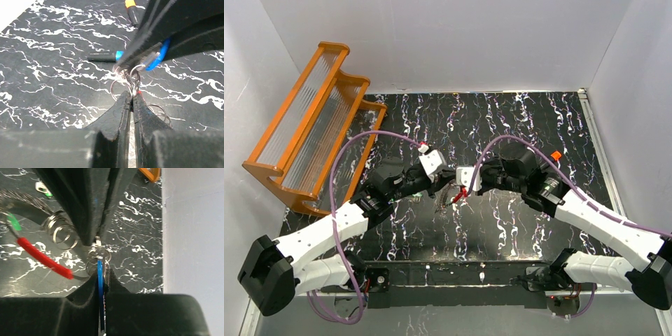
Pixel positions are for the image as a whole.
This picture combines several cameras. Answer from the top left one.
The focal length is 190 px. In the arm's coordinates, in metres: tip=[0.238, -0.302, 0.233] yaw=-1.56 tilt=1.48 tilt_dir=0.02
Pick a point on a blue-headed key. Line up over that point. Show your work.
Blue-headed key: at (159, 56)
Spot straight below the gripper: (142, 153)
Offset right in the picture ≈ 0.022 m
Offset up in the picture ≈ 0.017 m
Picture right, in the arm's axes = (cos(yaw), sin(yaw)) = (cos(-1.56), sin(-1.56)) = (0.011, -1.000)
Picture up, in the arm's axes = (-sin(yaw), cos(yaw)) = (1.000, 0.011)
Move = offset right * picture right + offset up * picture up = 0.022 * (0.011, -1.000) + 0.017 * (1.000, 0.011) = (0.017, -0.022) m
Target = tip + move = (0.238, -0.302) + (0.017, -0.022) = (0.255, -0.324) m
Distance to move = sqrt(0.017^2 + (-0.022)^2) = 0.028 m
Lined up before the move (within 0.02 m)? 0.028 >= 0.02, so no
